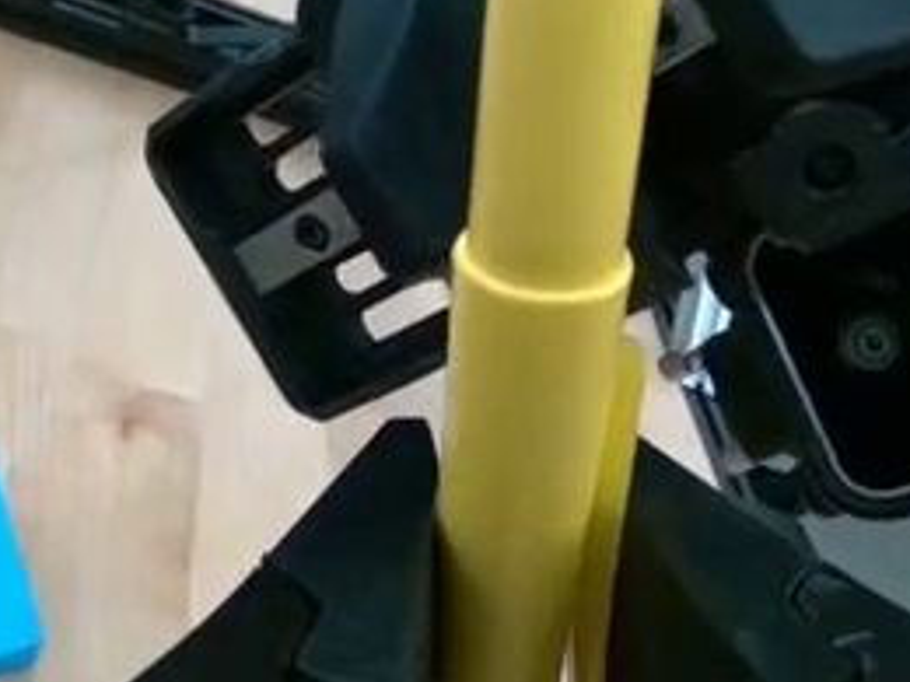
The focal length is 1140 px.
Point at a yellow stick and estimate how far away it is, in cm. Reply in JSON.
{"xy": [509, 295], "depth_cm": 7.4}
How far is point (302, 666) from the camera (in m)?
0.061
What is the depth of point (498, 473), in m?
0.080
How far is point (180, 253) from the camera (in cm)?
46.0
